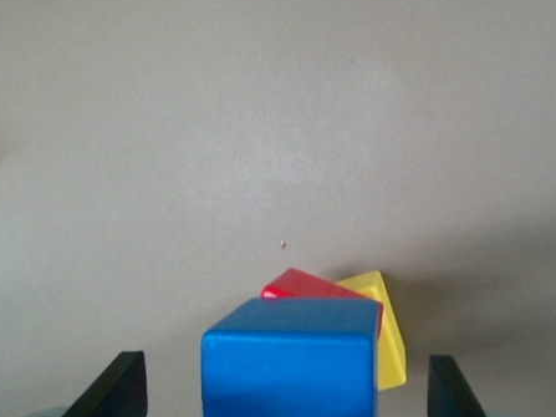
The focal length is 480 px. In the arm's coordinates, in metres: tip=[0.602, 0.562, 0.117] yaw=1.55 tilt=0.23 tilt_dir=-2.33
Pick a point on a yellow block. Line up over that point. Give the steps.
Yellow block: at (368, 284)
Where the gripper would land: (292, 367)
Offset right in the picture ≈ 0.020 m
Offset up in the picture ≈ 0.014 m
Picture right, in the arm's axes = (cos(yaw), sin(yaw)) = (cos(1.55), sin(1.55)) = (0.021, 1.000)
Picture up, in the arm's axes = (-sin(yaw), cos(yaw)) = (-1.000, 0.021)
Move = offset right · picture right + offset up · picture up = 0.020 · (0.021, 1.000) + 0.014 · (-1.000, 0.021) = (-0.014, 0.020) m
Target = tip + move = (0.602, 0.562) + (-0.014, 0.020) = (0.588, 0.582) m
Length of the move = √((-0.014)² + 0.020²) = 0.024 m
Lined up to begin with (within 0.02 m)? 0.024 ≥ 0.02, so no
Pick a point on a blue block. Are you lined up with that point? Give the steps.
Blue block: at (289, 364)
Where the gripper would land: (292, 367)
Offset right in the picture ≈ 0.006 m
Offset up in the picture ≈ 0.011 m
Picture right, in the arm's axes = (cos(yaw), sin(yaw)) = (cos(1.55), sin(1.55)) = (0.021, 1.000)
Picture up, in the arm's axes = (-sin(yaw), cos(yaw)) = (-1.000, 0.021)
Move = offset right · picture right + offset up · picture up = 0.006 · (0.021, 1.000) + 0.011 · (-1.000, 0.021) = (-0.011, 0.006) m
Target = tip + move = (0.602, 0.562) + (-0.011, 0.006) = (0.591, 0.568) m
Length of the move = √((-0.011)² + 0.006²) = 0.013 m
Lined up (within 0.02 m)? 0.013 < 0.02, so yes
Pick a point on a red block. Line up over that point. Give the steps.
Red block: at (294, 284)
Where the gripper would land: (292, 367)
Offset right in the picture ≈ -0.009 m
Offset up in the picture ≈ 0.022 m
Picture right, in the arm's axes = (cos(yaw), sin(yaw)) = (cos(1.55), sin(1.55)) = (0.021, 1.000)
Picture up, in the arm's axes = (-sin(yaw), cos(yaw)) = (-1.000, 0.021)
Move = offset right · picture right + offset up · picture up = -0.009 · (0.021, 1.000) + 0.022 · (-1.000, 0.021) = (-0.022, -0.009) m
Target = tip + move = (0.602, 0.562) + (-0.022, -0.009) = (0.580, 0.553) m
Length of the move = √((-0.022)² + (-0.009)²) = 0.024 m
Lined up to begin with (within 0.02 m)? 0.024 ≥ 0.02, so no
